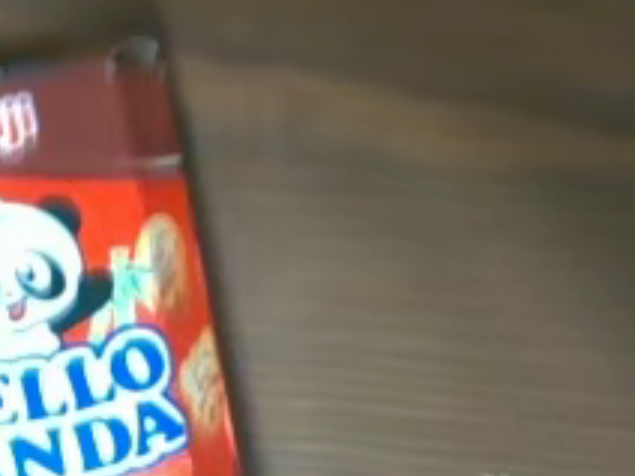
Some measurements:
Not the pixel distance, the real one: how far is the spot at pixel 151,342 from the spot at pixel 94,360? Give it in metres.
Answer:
0.012 m.
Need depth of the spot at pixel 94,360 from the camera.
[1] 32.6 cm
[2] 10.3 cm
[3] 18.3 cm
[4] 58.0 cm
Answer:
3
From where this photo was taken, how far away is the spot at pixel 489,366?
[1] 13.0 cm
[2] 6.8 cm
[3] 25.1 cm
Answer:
3
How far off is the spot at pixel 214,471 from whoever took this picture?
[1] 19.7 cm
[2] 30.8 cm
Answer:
1
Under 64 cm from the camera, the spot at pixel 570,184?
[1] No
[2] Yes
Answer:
2
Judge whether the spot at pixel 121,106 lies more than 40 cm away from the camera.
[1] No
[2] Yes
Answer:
1
